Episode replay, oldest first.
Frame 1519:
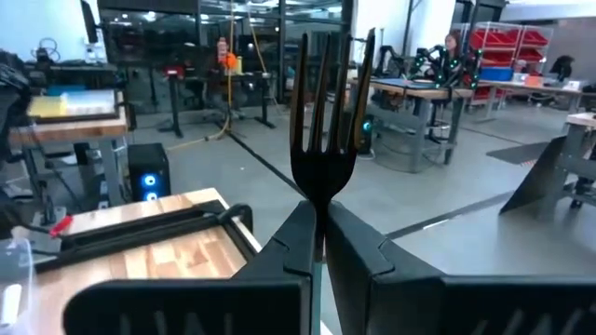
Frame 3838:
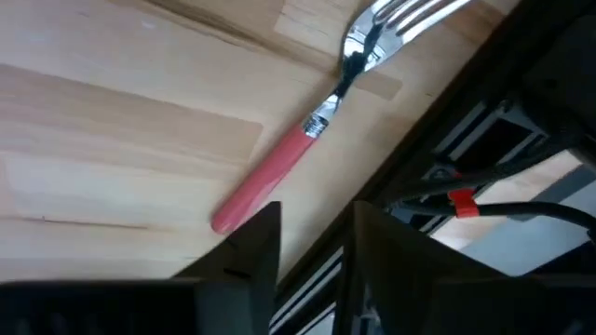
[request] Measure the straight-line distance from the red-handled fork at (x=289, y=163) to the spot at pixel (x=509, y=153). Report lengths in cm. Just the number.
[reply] 12
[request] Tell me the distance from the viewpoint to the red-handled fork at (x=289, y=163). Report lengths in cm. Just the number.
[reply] 17
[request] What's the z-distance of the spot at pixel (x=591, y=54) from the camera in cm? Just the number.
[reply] 11
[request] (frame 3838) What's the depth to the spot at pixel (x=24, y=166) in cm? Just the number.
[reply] 14
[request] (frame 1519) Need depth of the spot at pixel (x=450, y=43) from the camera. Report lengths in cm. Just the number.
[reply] 326
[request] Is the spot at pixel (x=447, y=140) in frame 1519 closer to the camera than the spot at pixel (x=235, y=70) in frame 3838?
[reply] no
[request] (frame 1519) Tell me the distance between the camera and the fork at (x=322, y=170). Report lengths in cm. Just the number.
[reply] 10
